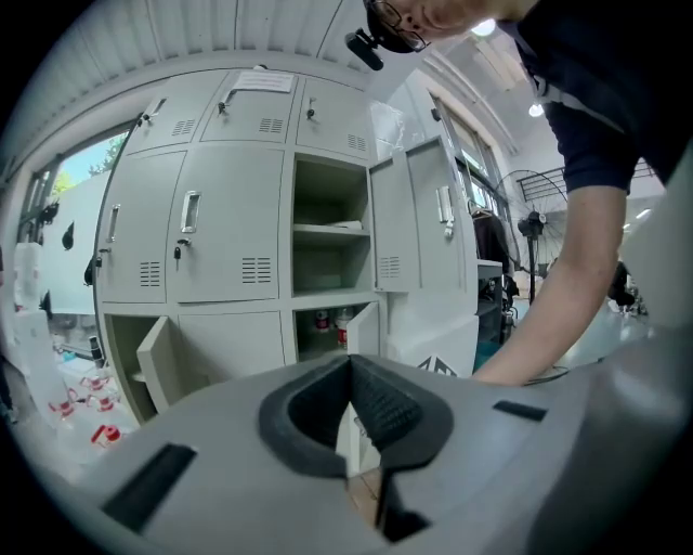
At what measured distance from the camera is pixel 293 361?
14.71 inches

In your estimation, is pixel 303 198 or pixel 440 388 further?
pixel 303 198

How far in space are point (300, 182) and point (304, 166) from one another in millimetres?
108

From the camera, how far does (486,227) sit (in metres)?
1.204

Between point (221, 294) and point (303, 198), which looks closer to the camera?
point (221, 294)

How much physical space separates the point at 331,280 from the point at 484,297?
4.409 feet

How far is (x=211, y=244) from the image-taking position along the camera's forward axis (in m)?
0.307

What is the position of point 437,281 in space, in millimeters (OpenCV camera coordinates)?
(217, 11, 363)

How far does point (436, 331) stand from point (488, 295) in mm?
1132

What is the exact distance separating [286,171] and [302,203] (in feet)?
1.251

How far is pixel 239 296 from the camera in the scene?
332 millimetres

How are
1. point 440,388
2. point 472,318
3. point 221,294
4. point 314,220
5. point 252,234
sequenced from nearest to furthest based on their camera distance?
point 440,388 < point 221,294 < point 252,234 < point 472,318 < point 314,220

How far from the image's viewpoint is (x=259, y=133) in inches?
13.73

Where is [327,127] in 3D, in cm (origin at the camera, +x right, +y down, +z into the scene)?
(-6.8, -50.6, 43.7)

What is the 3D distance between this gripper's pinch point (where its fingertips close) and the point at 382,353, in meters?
0.422

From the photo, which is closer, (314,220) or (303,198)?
(303,198)

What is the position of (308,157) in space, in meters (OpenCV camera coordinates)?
(-0.118, -0.356, 0.418)

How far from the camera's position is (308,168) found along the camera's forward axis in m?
0.464

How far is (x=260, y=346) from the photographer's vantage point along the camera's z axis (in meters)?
0.344

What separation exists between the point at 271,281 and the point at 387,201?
0.393m

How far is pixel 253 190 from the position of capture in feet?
1.146

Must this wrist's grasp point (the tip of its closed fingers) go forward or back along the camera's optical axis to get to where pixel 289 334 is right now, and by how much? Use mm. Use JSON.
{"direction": "forward", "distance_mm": 265}

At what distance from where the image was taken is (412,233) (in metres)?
0.407

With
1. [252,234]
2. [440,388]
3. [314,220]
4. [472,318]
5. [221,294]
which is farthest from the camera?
[314,220]

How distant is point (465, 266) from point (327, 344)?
0.550 meters

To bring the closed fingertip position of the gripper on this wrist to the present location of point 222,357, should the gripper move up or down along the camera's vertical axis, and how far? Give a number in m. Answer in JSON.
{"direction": "down", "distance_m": 0.134}

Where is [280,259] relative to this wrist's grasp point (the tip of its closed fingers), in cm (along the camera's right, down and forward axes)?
(-16.8, -9.5, 26.5)
